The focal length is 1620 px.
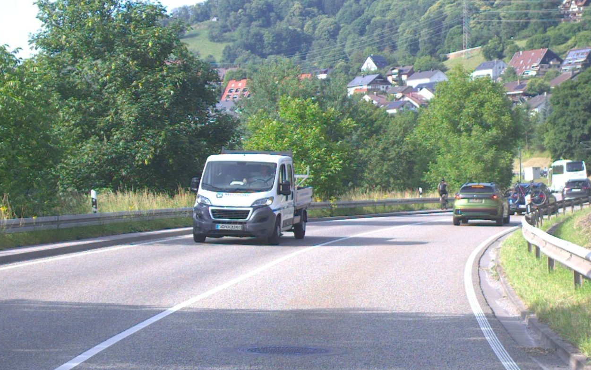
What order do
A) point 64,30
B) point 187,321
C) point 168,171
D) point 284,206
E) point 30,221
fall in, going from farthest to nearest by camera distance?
1. point 64,30
2. point 168,171
3. point 284,206
4. point 30,221
5. point 187,321

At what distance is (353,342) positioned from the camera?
51.8ft

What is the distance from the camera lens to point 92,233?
129 feet

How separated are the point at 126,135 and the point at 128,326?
41.1m

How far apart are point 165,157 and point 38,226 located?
17.7 m

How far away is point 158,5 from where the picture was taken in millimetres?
56331

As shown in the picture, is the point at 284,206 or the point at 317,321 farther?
the point at 284,206

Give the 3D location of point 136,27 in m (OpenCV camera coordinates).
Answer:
(-5.48, -5.36, 55.84)

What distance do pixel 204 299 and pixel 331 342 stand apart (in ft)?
18.1

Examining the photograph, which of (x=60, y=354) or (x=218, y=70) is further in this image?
(x=218, y=70)

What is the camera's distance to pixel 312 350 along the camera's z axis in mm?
14861

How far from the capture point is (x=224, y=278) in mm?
25873

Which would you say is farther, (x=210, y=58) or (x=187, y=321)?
(x=210, y=58)

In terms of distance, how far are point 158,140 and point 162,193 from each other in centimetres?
538

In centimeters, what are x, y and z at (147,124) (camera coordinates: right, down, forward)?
(-493, -198, 5395)

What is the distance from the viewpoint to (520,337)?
16619mm

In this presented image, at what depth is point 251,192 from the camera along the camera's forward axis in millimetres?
39366

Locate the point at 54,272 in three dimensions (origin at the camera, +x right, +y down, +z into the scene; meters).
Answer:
(-3.85, 1.39, 25.86)

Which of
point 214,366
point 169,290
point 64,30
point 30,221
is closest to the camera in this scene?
point 214,366

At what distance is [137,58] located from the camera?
180 ft

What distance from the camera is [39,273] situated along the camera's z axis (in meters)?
25.6

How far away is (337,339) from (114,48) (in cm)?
4005

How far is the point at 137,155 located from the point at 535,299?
113 ft
